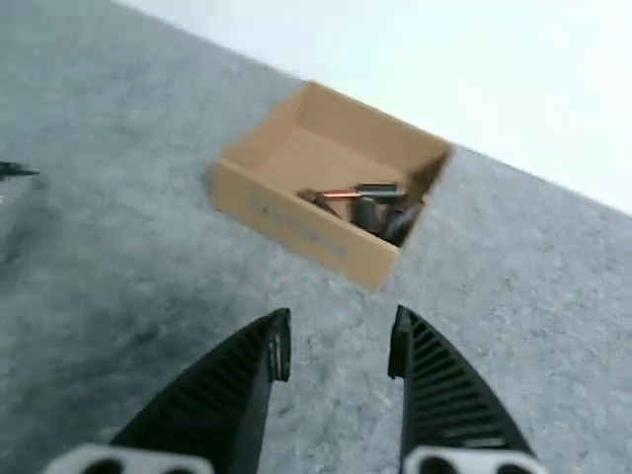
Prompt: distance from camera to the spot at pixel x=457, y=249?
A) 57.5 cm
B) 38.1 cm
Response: B) 38.1 cm

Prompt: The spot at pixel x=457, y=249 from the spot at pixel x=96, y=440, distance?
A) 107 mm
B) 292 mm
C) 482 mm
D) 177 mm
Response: B) 292 mm

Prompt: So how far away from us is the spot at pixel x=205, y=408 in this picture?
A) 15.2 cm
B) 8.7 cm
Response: B) 8.7 cm

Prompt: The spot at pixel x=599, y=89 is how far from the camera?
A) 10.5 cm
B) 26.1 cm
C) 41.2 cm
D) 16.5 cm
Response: C) 41.2 cm

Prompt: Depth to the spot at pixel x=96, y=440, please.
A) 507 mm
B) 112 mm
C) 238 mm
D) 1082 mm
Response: C) 238 mm

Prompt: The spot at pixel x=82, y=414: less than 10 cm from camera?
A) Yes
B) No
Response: B) No

